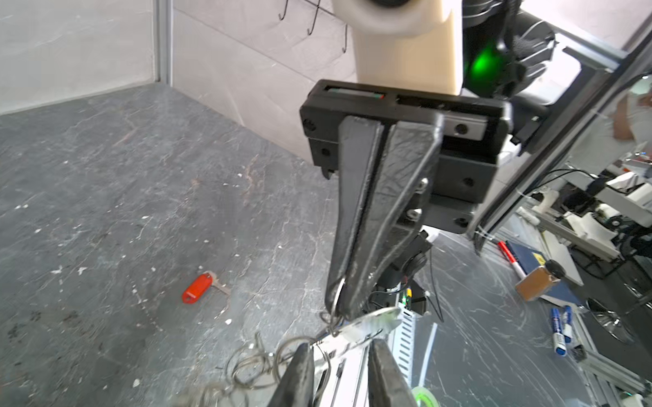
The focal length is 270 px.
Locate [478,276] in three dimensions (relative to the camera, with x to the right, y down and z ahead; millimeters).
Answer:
(379, 169, 656)

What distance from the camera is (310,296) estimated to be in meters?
0.473

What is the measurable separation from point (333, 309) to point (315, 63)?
2.320ft

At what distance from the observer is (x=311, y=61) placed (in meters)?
0.706

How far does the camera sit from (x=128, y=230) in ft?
1.485

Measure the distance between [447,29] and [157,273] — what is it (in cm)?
45.7

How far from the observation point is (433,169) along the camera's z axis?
4.97 inches

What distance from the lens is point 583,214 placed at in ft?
3.433

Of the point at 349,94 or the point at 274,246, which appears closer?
the point at 349,94

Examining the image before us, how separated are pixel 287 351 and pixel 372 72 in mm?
377

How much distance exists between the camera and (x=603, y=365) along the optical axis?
1.805 ft

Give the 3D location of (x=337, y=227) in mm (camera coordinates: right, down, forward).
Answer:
(5, 9, 113)

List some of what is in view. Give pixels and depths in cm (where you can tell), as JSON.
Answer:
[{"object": "flat grey elongated metal keyring", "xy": [368, 322]}, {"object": "red plastic tag", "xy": [197, 288], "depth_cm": 41.8}, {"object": "dark stone floor", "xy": [77, 206], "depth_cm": 45.4}]

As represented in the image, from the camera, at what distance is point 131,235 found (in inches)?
17.71

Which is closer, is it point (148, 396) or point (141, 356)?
point (148, 396)

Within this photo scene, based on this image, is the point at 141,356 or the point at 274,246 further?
the point at 274,246

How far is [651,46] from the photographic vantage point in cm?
45.1

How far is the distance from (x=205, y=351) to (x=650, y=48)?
0.861 m
